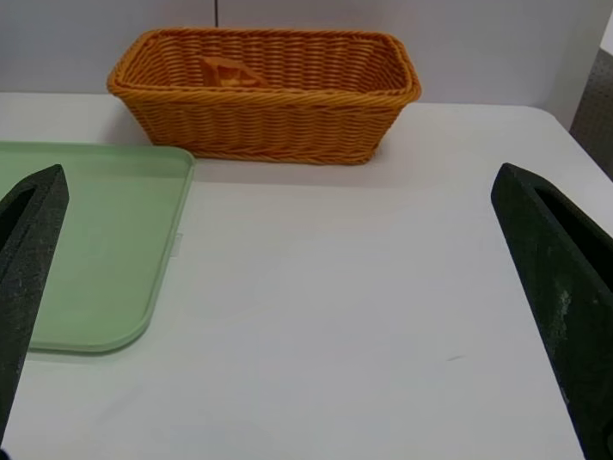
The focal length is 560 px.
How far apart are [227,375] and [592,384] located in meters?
0.277

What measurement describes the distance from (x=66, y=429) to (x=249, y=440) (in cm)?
10.3

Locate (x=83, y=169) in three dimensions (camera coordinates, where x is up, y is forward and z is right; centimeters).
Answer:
(5.9, 52.2, -21.9)

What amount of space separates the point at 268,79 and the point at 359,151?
0.168 meters

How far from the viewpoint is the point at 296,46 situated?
2.074 feet

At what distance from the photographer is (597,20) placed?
646 millimetres

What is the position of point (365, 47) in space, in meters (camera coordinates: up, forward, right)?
(0.205, 0.632, 0.064)

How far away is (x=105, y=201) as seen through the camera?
1.577ft

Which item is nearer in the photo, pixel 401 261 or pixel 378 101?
pixel 401 261

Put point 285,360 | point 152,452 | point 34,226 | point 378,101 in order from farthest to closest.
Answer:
1. point 378,101
2. point 285,360
3. point 152,452
4. point 34,226

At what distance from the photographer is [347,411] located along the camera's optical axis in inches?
13.00

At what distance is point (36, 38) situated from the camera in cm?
63.2

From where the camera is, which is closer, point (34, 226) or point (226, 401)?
point (34, 226)

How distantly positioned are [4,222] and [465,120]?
628 mm

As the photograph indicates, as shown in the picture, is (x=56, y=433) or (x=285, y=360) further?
(x=285, y=360)

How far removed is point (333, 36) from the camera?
628mm

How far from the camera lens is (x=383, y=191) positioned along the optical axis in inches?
20.71

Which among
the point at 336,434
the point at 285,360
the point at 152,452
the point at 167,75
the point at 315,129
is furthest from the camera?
the point at 167,75

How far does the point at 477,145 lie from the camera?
61.1cm

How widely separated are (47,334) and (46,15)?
440mm

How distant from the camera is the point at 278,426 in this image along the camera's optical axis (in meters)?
0.317

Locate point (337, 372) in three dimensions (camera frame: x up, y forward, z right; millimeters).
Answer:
(-87, 352, 17)

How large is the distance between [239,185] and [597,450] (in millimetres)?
450
